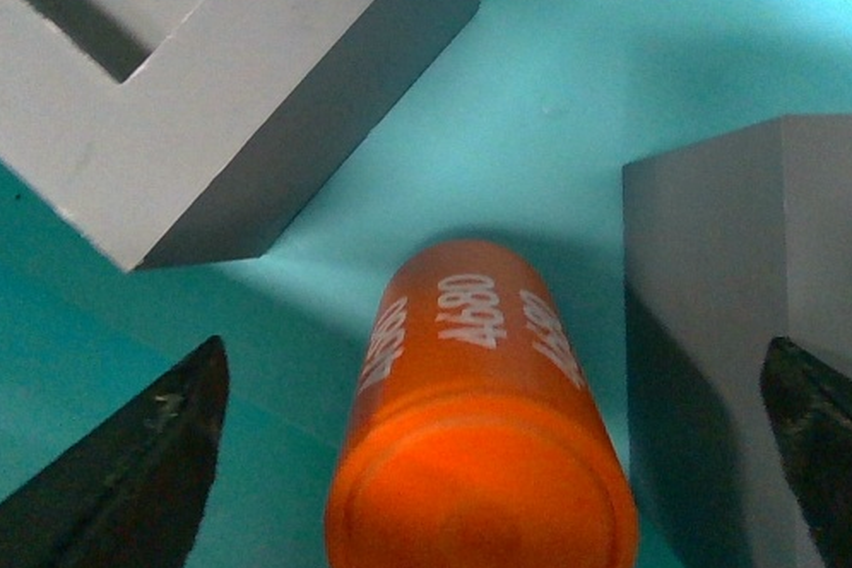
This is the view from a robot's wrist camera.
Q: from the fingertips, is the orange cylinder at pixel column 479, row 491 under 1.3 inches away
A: Yes
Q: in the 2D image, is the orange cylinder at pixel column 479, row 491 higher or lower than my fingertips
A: Lower
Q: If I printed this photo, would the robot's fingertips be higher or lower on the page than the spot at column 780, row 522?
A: Higher
